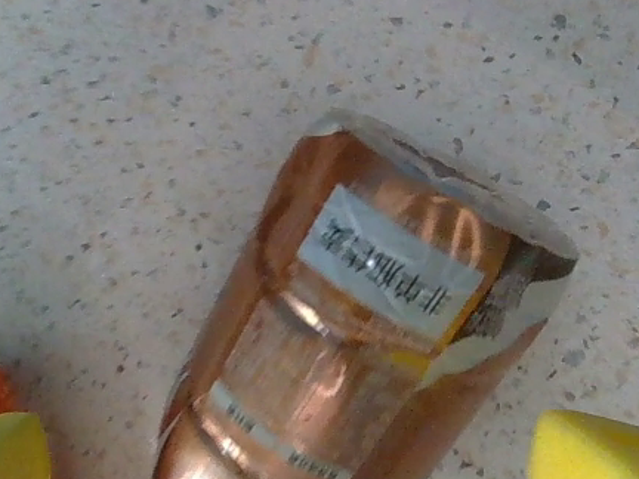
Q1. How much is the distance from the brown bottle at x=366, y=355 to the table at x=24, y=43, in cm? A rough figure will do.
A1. Around 15 centimetres.

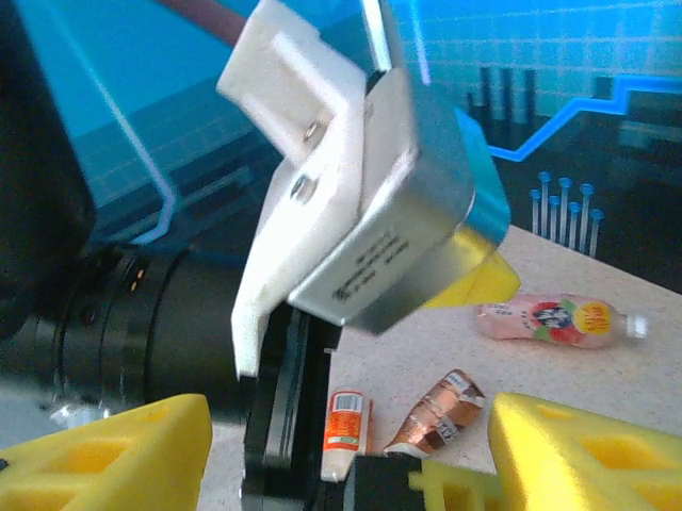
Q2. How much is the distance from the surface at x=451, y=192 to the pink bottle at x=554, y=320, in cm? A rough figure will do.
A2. Around 55 centimetres.

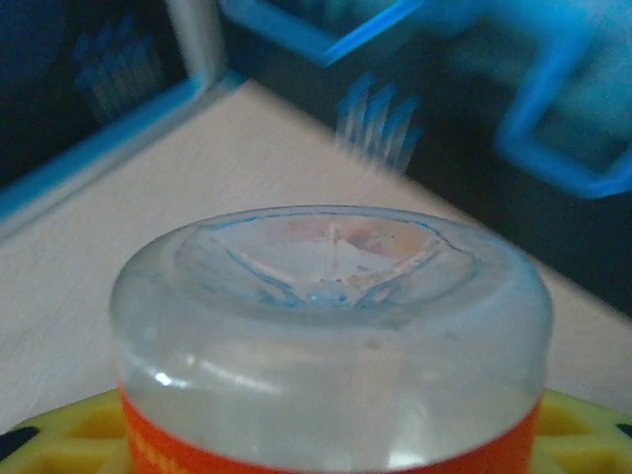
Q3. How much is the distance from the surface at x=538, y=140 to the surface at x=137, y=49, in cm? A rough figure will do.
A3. Around 62 centimetres.

